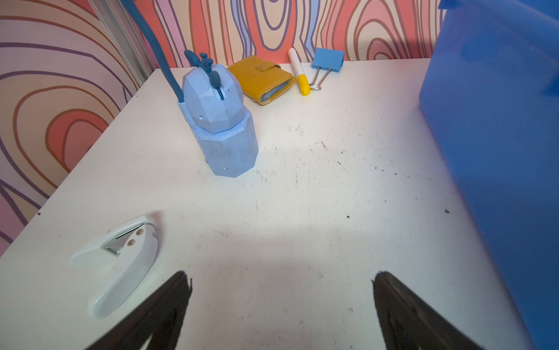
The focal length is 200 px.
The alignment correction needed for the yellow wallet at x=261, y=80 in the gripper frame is 0.029 meters left and 0.069 meters up.
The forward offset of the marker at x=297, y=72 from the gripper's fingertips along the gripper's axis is 0.301 meters.
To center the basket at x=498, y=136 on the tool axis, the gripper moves 0.161 meters right and 0.045 meters up.
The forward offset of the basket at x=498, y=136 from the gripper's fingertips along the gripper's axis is 0.077 meters.
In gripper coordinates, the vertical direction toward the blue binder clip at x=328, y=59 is up.
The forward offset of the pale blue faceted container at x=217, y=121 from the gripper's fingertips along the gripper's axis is 0.103 meters.
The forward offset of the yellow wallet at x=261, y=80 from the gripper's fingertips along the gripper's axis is 0.264 meters.
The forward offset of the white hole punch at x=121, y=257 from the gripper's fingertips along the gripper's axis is 0.044 meters.
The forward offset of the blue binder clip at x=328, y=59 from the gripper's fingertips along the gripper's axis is 0.327 meters.
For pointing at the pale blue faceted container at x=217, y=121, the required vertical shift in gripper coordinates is up.
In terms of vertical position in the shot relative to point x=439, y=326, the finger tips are further up.
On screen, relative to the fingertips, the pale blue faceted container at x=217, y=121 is higher.
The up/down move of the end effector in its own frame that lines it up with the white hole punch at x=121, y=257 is 0.034 meters down.
